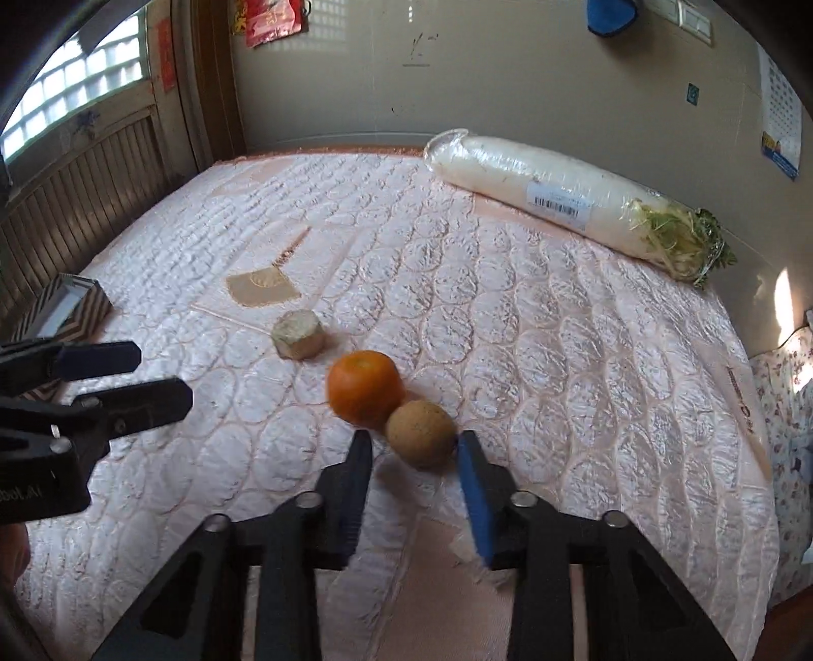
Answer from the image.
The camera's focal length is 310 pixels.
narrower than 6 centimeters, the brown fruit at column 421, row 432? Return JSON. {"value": true}
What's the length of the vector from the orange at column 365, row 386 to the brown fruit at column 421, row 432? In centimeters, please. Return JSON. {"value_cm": 2.9}
